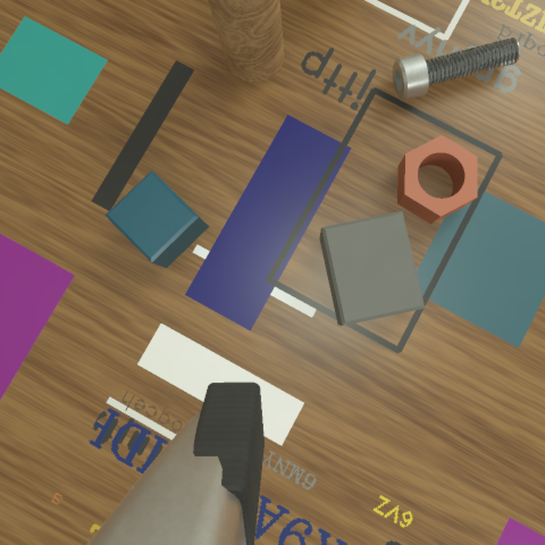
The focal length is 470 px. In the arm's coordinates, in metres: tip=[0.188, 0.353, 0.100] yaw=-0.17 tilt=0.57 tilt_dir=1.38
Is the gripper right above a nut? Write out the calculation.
Nut: pixel (452, 165)
Where the gripper would land: (361, 358)
Error right in the image ≈ 0.044 m
Error up in the image ≈ 0.088 m
Image right, in the arm's axes = (cos(yaw), sin(yaw)) = (cos(-0.17), sin(-0.17)) = (0.986, -0.169)
Image up, in the arm's axes = (-sin(yaw), cos(yaw)) = (0.169, 0.986)
Move = error right * image right + error up * image up = 0.044 * (0.986, -0.169) + 0.088 * (0.169, 0.986) = (0.058, 0.079) m
Target = tip + move = (0.188, 0.353) + (0.058, 0.079) = (0.246, 0.432) m
Length of the move = sqrt(0.058^2 + 0.079^2) = 0.098 m
Lined up (within 0.02 m)? 0.098 >= 0.02, so no
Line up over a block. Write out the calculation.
Block: pixel (370, 268)
Where the gripper would land: (361, 358)
Error right in the image ≈ 0.001 m
Error up in the image ≈ 0.039 m
Image right, in the arm's axes = (cos(yaw), sin(yaw)) = (cos(-0.17), sin(-0.17)) = (0.986, -0.169)
Image up, in the arm's axes = (-sin(yaw), cos(yaw)) = (0.169, 0.986)
Move = error right * image right + error up * image up = 0.001 * (0.986, -0.169) + 0.039 * (0.169, 0.986) = (0.008, 0.038) m
Target = tip + move = (0.188, 0.353) + (0.008, 0.038) = (0.196, 0.391) m
Length of the move = sqrt(0.008^2 + 0.038^2) = 0.039 m
Lined up to begin with (within 0.02 m)? 0.039 >= 0.02, so no
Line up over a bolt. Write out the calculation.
Bolt: pixel (450, 66)
Where the gripper would land: (361, 358)
Error right in the image ≈ 0.043 m
Error up in the image ≈ 0.133 m
Image right, in the arm's axes = (cos(yaw), sin(yaw)) = (cos(-0.17), sin(-0.17)) = (0.986, -0.169)
Image up, in the arm's axes = (-sin(yaw), cos(yaw)) = (0.169, 0.986)
Move = error right * image right + error up * image up = 0.043 * (0.986, -0.169) + 0.133 * (0.169, 0.986) = (0.065, 0.124) m
Target = tip + move = (0.188, 0.353) + (0.065, 0.124) = (0.253, 0.477) m
Length of the move = sqrt(0.065^2 + 0.124^2) = 0.140 m
Lined up to begin with (within 0.02 m)? 0.140 >= 0.02, so no
